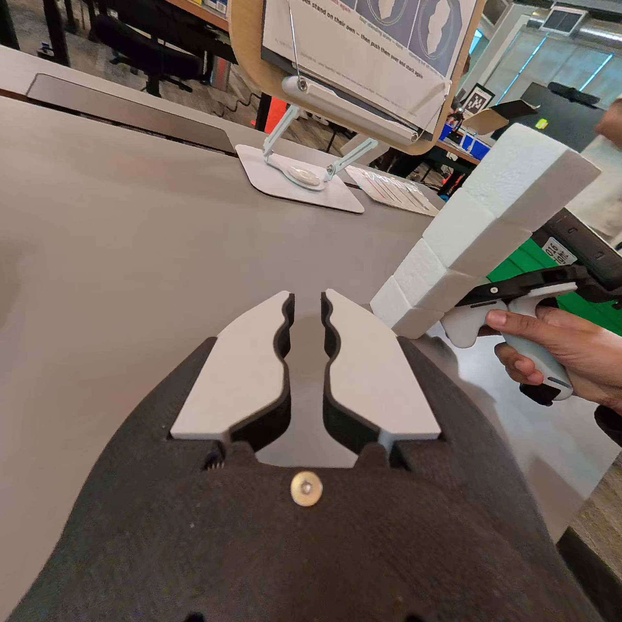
(1) Let me know whether the green box at (525, 259) is farther from the camera than 72 cm.
Solution: no
(2) Could you estimate how far the printed sheet at (353, 50) is from the camera, in centimetres?
Solution: Measured from the camera, the printed sheet at (353, 50) is 30.9 cm away.
(3) What depth does the camera see the spot at (44, 444) at, in centimetres?
Solution: The z-distance from the camera to the spot at (44, 444) is 13.0 cm.
(4) What's the range from the camera to the laminated sheet at (390, 191), in centimetres?
Solution: In camera coordinates, the laminated sheet at (390, 191) has a depth of 66.9 cm.
